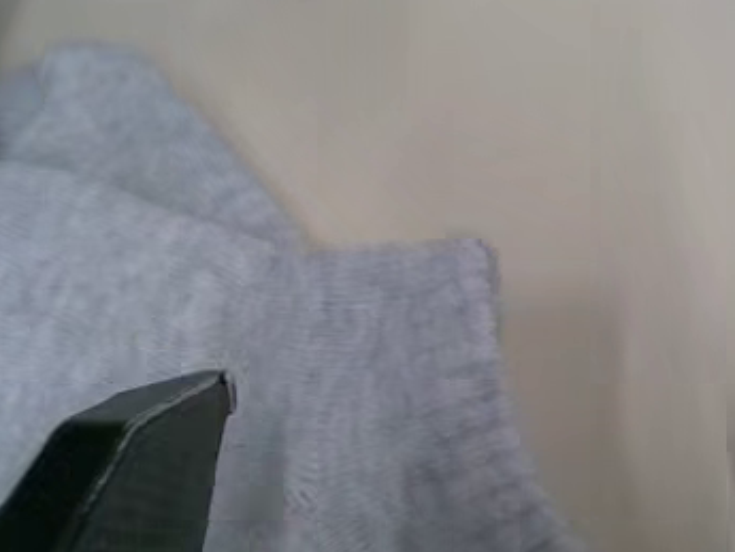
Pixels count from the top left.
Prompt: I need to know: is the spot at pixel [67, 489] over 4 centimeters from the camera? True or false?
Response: true

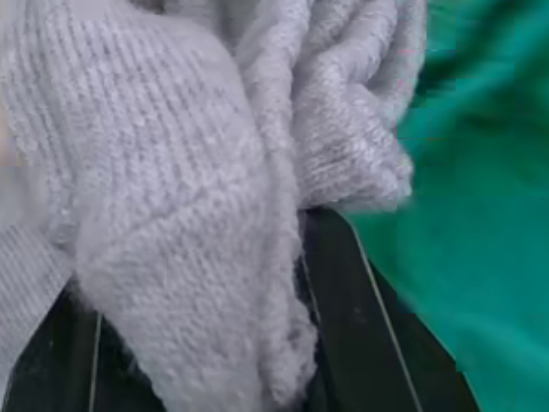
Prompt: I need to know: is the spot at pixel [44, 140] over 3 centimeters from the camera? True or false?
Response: true

